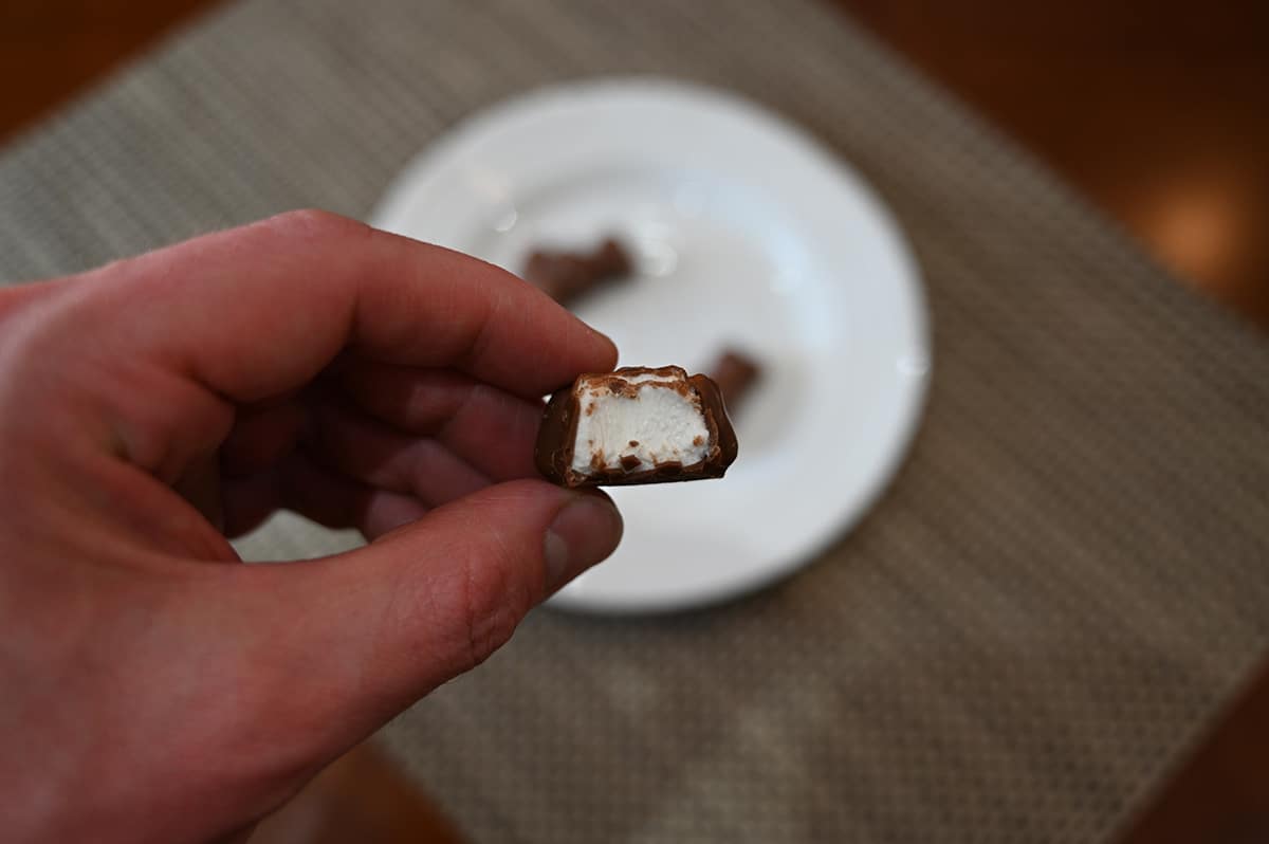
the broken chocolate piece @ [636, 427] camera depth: 15.3 cm
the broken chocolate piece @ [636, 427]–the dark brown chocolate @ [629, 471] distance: 0.6 cm
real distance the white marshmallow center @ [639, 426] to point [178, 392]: 5.6 cm
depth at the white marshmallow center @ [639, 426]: 15.4 cm
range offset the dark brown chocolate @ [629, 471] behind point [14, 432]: 2.4 cm
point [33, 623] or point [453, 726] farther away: point [453, 726]
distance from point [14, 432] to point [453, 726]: 12.0 cm
